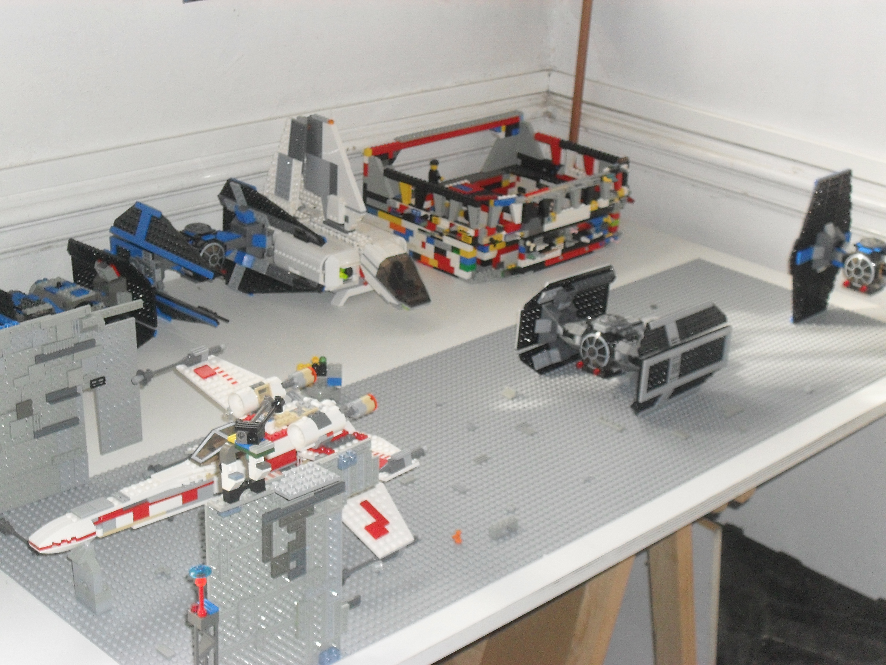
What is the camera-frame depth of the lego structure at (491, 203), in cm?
211.8
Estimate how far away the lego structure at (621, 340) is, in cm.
166.8
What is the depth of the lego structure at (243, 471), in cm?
129.0
